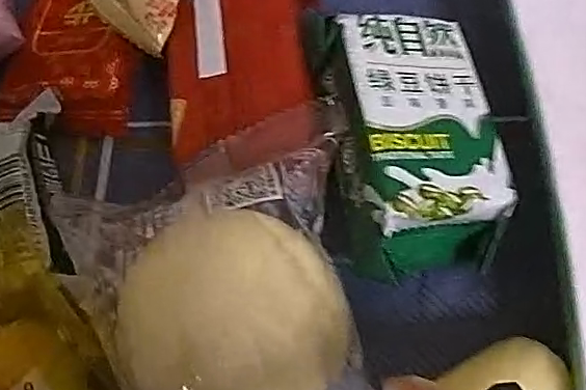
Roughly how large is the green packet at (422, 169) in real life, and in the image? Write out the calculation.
Physical size ≈ 7.1 cm
Endpoints: (396, 14), (439, 265)
Apparent size = √((439 - 396)² + (265 - 14)²) = 255 px
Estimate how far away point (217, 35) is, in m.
0.19
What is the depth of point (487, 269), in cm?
17.2
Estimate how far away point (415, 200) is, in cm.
14.8
